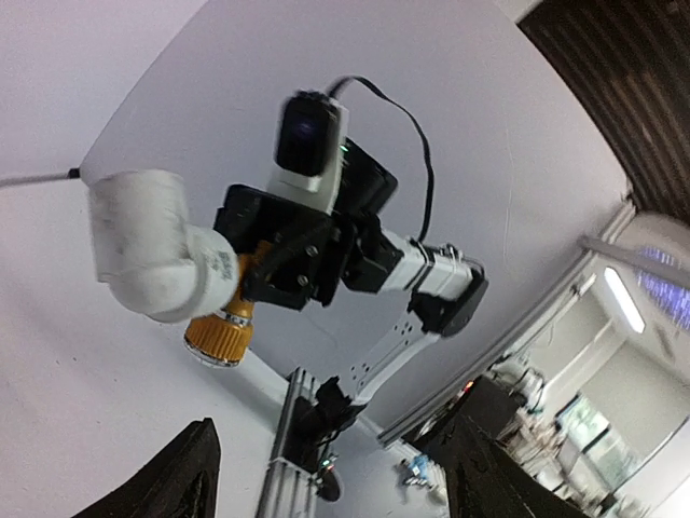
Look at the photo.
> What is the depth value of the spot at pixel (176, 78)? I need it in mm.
Around 715 mm.
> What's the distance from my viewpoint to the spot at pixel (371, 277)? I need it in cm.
Estimated at 37.2 cm.
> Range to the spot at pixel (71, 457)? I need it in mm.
Its depth is about 305 mm.
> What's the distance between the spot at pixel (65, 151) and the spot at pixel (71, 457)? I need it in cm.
About 66.3 cm, straight-line.
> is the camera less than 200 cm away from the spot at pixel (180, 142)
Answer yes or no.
Yes.
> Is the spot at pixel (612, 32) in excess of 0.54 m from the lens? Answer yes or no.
Yes.
